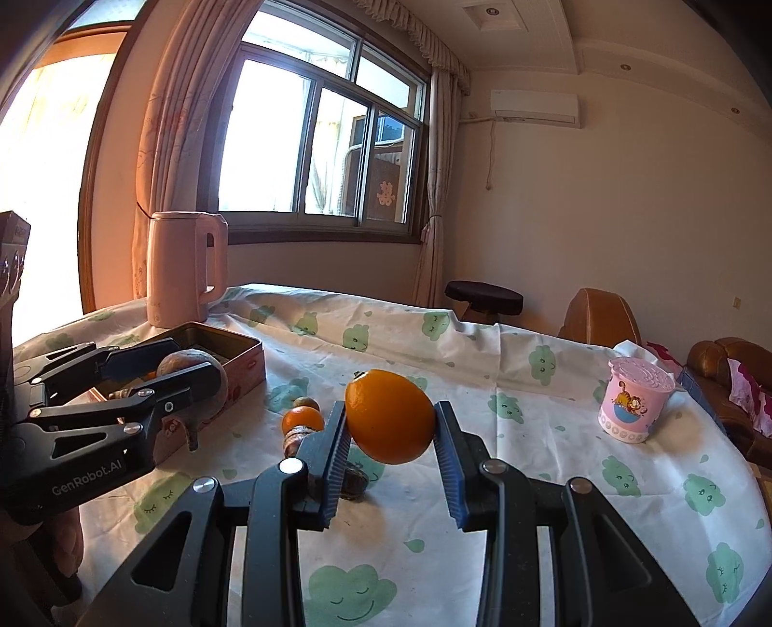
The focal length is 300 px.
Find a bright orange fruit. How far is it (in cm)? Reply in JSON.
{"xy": [390, 414], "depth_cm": 10.1}
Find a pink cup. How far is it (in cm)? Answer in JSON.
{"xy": [639, 388], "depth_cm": 24.5}
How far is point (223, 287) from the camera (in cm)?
47.9
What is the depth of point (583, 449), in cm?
25.8
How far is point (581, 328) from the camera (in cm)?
118.7
